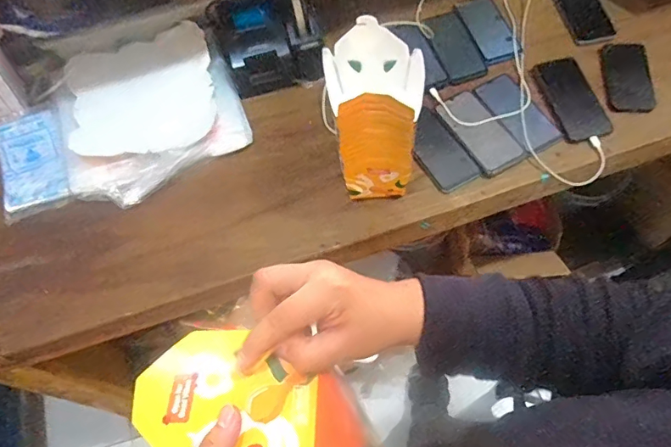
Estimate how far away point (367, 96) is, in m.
0.632
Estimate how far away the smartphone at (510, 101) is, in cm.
81.5
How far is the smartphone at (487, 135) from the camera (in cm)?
79.2
